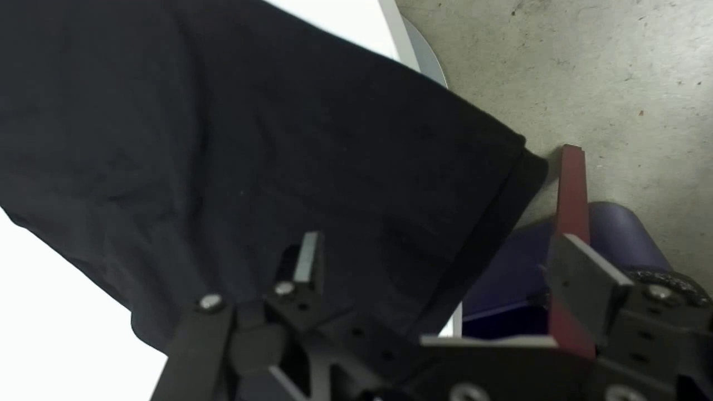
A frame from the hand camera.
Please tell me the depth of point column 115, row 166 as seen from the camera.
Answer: 0.281m
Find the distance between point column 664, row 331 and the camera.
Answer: 0.095m
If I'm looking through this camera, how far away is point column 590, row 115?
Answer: 0.835m
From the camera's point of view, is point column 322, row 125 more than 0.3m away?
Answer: nope
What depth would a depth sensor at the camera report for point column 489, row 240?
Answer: 0.186m
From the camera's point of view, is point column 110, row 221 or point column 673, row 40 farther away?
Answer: point column 673, row 40
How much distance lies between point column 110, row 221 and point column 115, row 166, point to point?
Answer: 0.041m
